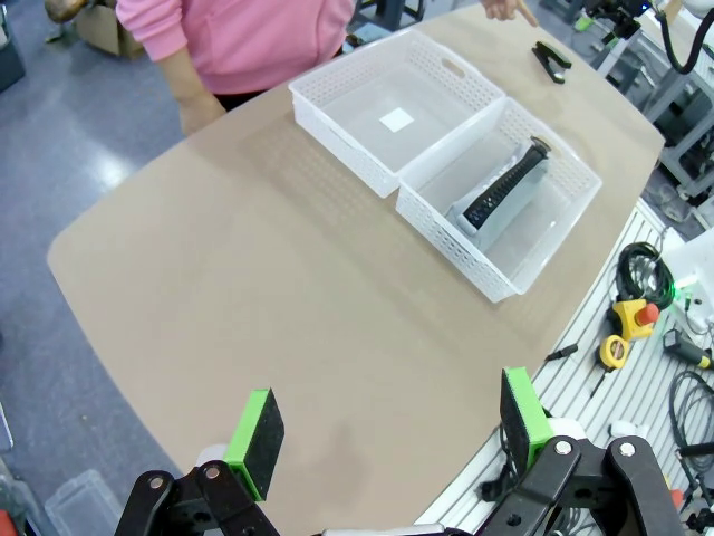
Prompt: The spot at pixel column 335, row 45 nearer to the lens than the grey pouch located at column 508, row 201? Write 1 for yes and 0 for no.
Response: 0

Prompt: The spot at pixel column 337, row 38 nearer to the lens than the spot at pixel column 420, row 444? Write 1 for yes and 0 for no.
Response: 0

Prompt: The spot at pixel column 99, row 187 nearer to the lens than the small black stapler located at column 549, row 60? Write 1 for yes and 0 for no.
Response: 0

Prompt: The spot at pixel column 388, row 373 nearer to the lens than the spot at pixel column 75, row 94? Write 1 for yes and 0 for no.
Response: 1

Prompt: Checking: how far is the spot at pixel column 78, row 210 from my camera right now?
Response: The camera is 143.1 centimeters from the spot at pixel column 78, row 210.

